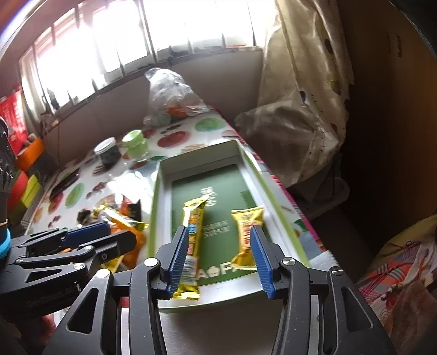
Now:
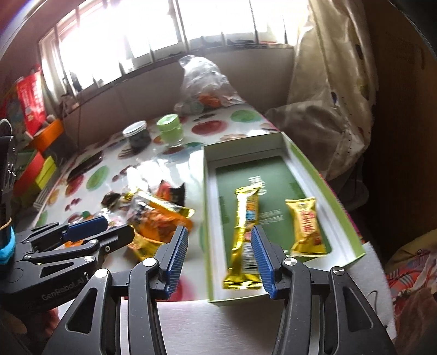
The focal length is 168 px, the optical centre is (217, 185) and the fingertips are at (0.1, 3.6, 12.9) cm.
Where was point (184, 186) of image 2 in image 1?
[140, 202]
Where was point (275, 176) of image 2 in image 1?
[228, 186]
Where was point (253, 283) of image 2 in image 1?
[192, 293]
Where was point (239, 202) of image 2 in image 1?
[184, 215]
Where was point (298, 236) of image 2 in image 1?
[240, 248]
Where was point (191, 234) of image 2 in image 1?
[143, 248]
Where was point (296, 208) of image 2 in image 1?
[240, 219]
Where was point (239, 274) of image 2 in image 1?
[180, 285]
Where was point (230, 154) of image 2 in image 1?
[186, 166]
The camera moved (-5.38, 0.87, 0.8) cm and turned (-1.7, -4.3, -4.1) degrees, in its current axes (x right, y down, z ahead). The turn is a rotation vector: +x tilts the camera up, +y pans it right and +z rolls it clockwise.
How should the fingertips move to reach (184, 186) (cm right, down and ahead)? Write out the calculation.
In image 1: (140, 202)
Lens distortion: too large to triangulate
Depth: about 24.0 cm
Right of the camera: about -4.9 cm
Down from the camera: about 0.2 cm
Offset = (right, down, depth) - fingertips = (-4.9, 0.2, 24.0) - (0.1, 3.6, 12.9) = (-5.0, -3.4, 11.1) cm
Between the fingers? no
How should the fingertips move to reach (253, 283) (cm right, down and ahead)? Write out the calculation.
In image 1: (192, 293)
Lens distortion: too large to triangulate
Depth: about 13.3 cm
Right of the camera: about 3.3 cm
Down from the camera: about 8.9 cm
Offset = (right, down, depth) - fingertips = (3.3, 8.9, 13.3) - (0.1, 3.6, 12.9) = (3.2, 5.3, 0.4) cm
Between the fingers? no
